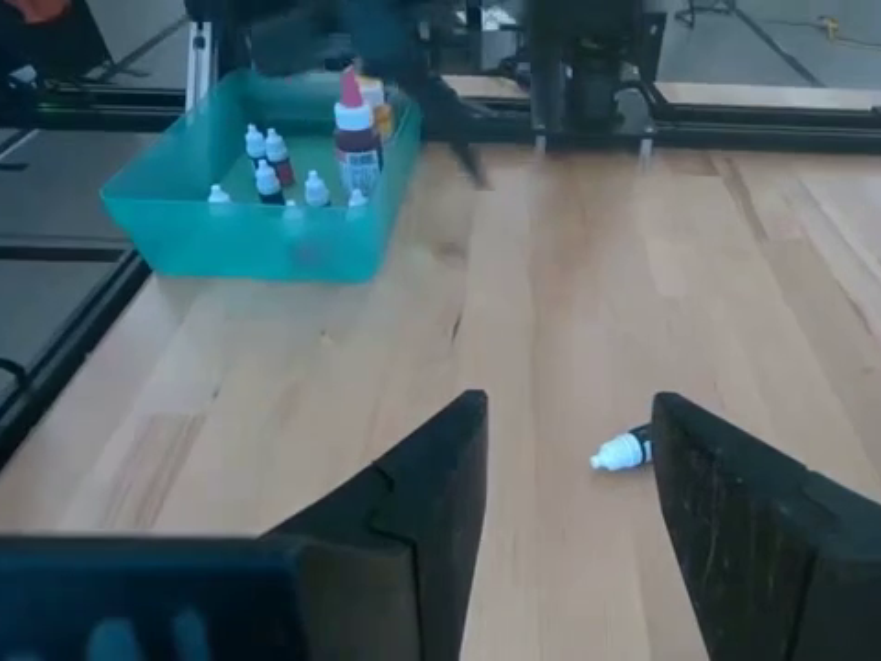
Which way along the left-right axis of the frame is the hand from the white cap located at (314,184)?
Right
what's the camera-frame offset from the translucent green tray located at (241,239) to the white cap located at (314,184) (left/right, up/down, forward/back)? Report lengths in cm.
3.5 cm right / 4.9 cm up / 4.7 cm forward
